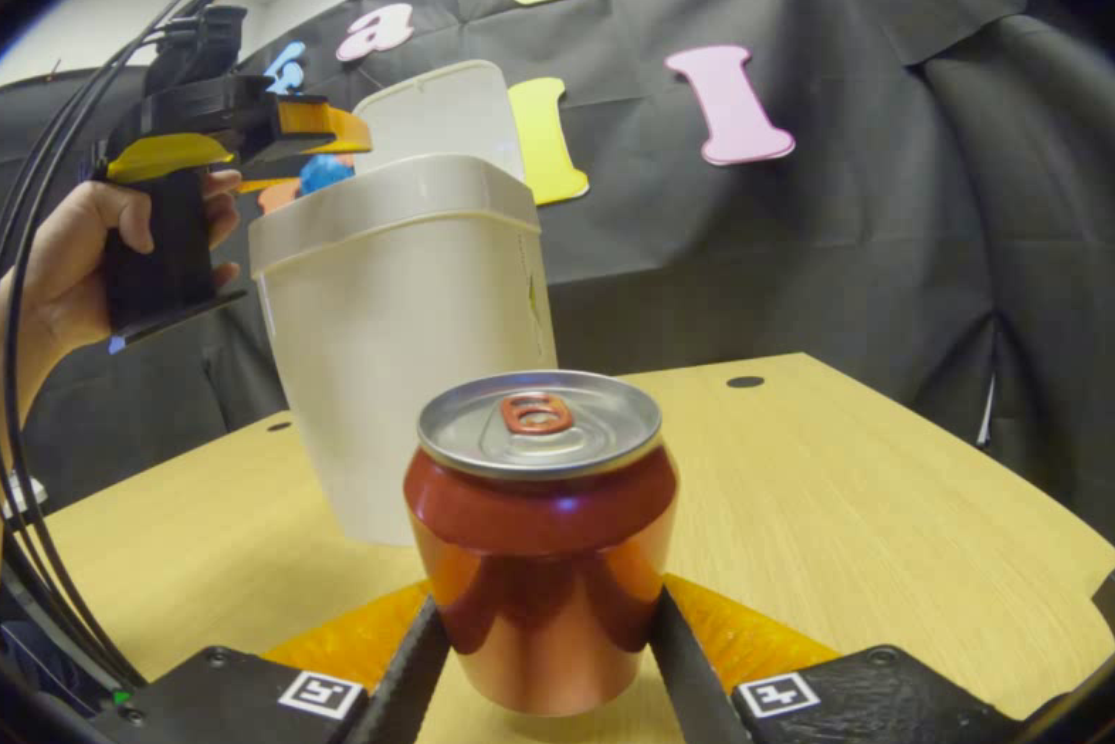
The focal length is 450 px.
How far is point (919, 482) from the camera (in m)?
0.248
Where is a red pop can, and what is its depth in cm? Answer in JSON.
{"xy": [539, 482], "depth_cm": 8.3}
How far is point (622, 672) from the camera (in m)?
0.108
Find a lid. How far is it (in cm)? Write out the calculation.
Location: (539, 425)
Endpoints: (419, 425), (658, 425)
Span in pixels = 658 - 419 = 239 px
Actual span ~ 5.2 cm
Distance from the camera = focal length * actual span / span in pixels = 450 * 5.2 / 239 = 9.8 cm
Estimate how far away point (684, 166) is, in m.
0.677
